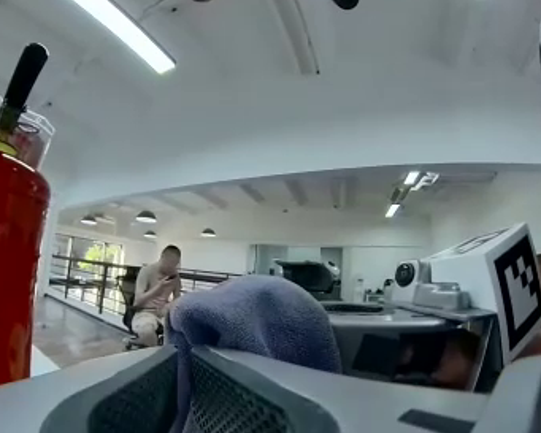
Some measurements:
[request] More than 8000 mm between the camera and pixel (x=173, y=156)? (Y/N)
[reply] N
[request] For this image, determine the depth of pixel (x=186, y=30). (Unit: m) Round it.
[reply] approx. 2.29 m
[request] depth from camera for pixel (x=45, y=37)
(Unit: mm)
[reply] approx. 1732 mm
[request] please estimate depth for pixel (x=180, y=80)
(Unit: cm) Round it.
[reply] approx. 301 cm
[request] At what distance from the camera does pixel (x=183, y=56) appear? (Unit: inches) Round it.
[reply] approx. 103 in
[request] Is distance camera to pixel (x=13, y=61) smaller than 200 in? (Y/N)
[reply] Y
